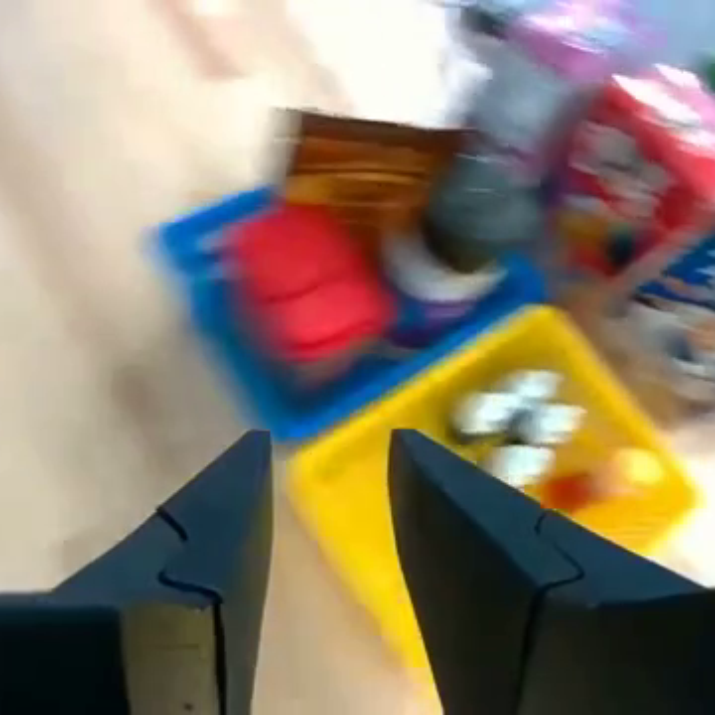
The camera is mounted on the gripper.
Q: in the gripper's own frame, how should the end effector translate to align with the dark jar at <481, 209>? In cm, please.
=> right by 6.6cm and up by 2.0cm
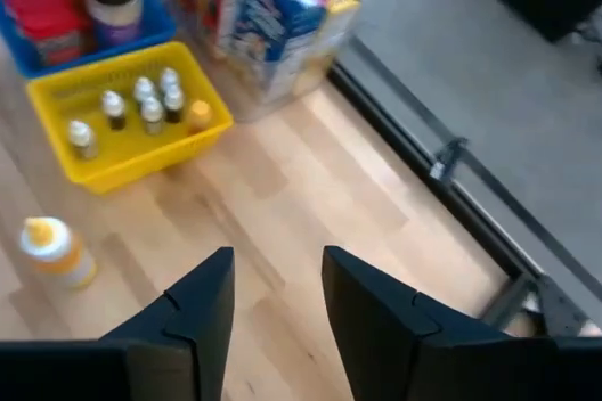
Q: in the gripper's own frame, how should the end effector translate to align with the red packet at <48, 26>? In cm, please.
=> left by 18.6cm and up by 8.7cm
